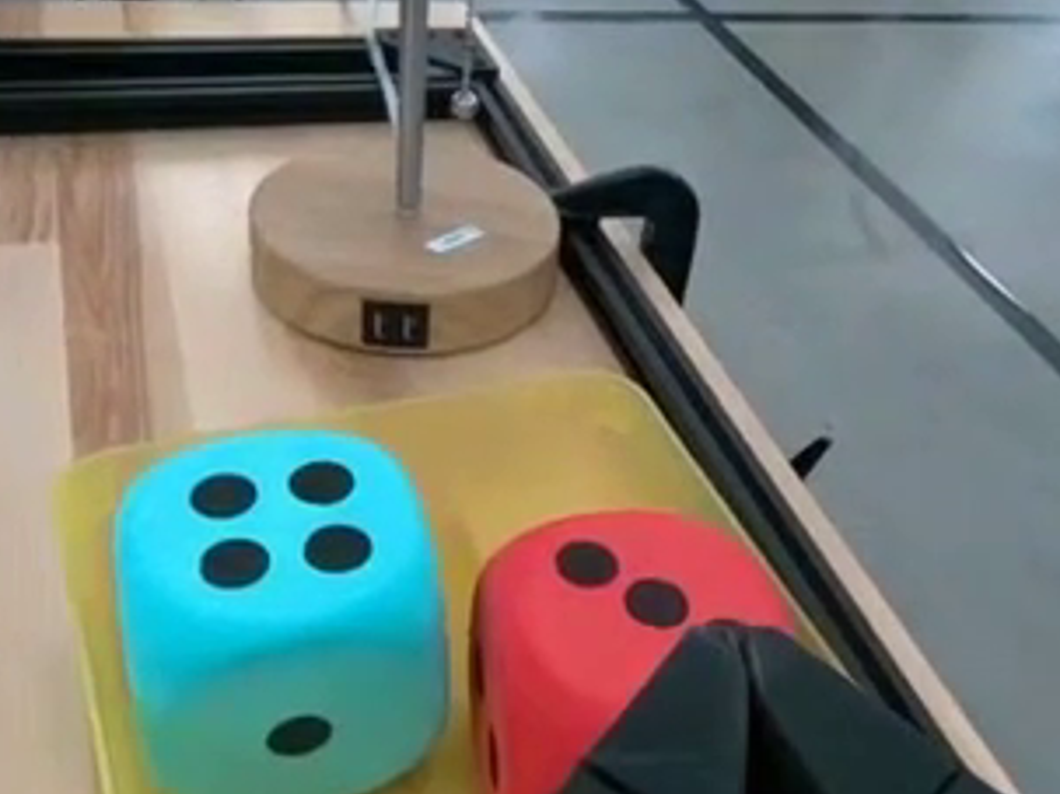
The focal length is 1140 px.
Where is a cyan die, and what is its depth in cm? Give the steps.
Pixel: (271, 536)
Opposite edges: (123, 645), (441, 599)
Span in the image = sqrt((441 - 123)**2 + (645 - 599)**2) = 321 px
Real span ~ 7.9 cm
Distance from the camera = focal length * real span / span in the image = 1140 * 7.9 / 321 = 28.1 cm
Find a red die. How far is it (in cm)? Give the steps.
Pixel: (613, 578)
Opposite edges: (477, 713), (722, 532)
Span in the image = sqrt((722 - 477)**2 + (713 - 532)**2) = 305 px
Real span ~ 8.3 cm
Distance from the camera = focal length * real span / span in the image = 1140 * 8.3 / 305 = 31.0 cm
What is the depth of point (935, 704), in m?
0.38
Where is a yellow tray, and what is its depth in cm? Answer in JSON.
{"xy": [550, 449], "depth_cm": 44.3}
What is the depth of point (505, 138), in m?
0.62
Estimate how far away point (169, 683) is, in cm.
27.7
